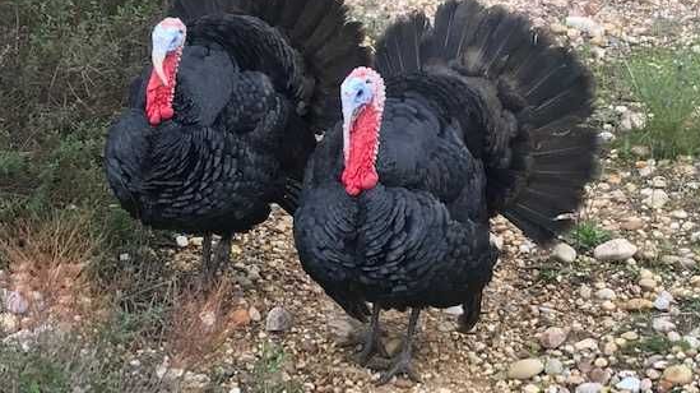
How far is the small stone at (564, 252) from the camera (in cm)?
500.8
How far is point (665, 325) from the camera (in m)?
4.461
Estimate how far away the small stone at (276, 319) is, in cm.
448.4
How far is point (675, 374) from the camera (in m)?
4.109
